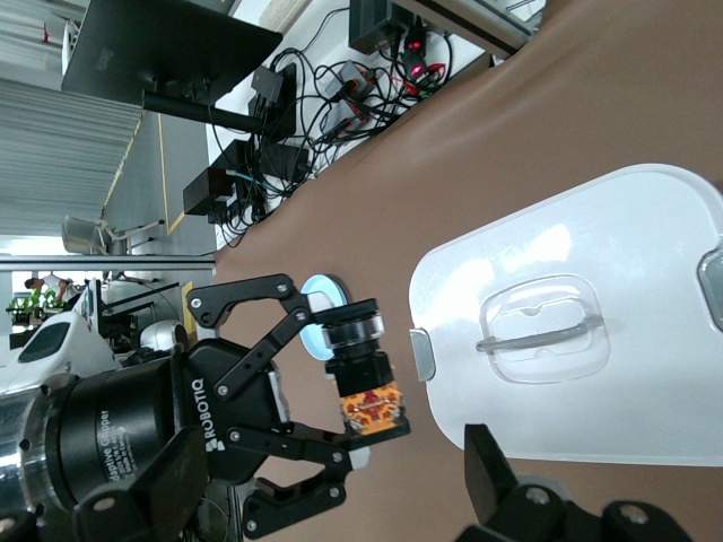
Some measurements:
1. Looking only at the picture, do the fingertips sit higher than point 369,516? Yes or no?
Yes.
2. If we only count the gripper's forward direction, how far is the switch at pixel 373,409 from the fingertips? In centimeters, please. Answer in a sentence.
Counting only the direction the gripper points, the switch at pixel 373,409 is ahead of the jaw tips by 7.6 centimeters.
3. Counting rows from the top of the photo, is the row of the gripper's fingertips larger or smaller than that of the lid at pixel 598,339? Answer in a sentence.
The row number is larger for the gripper's fingertips.
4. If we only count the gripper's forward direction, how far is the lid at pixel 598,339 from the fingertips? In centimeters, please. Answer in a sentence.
Counting only the direction the gripper points, the lid at pixel 598,339 is ahead of the jaw tips by 21.2 centimeters.
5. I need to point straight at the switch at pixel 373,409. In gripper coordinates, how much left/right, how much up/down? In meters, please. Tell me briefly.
Go 0.017 meters to the right and 0.025 meters down.
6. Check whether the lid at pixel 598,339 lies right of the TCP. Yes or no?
yes
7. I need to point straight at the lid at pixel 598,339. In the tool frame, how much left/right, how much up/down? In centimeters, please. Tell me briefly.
Go 21.7 centimeters to the right and 2.3 centimeters down.
